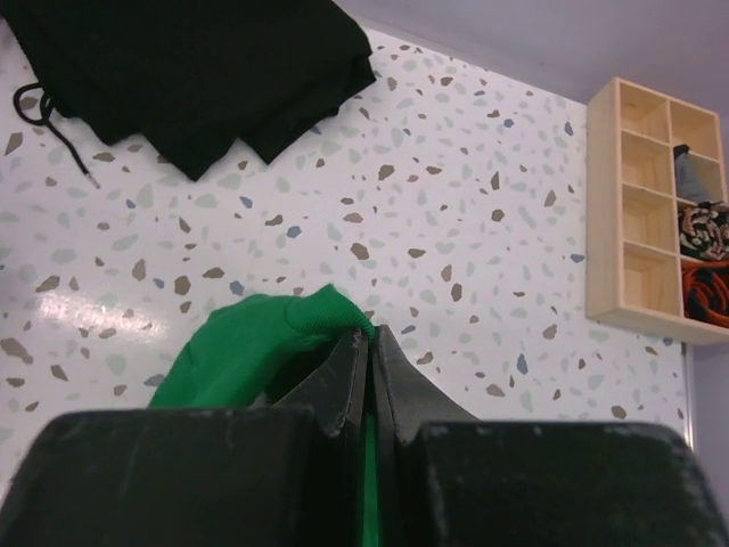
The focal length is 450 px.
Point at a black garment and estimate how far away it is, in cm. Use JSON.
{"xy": [196, 74], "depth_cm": 42.7}
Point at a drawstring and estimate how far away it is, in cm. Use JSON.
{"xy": [47, 108], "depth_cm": 42.9}
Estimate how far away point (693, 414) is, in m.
0.508
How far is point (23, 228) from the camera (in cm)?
40.1
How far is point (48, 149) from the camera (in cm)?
42.6
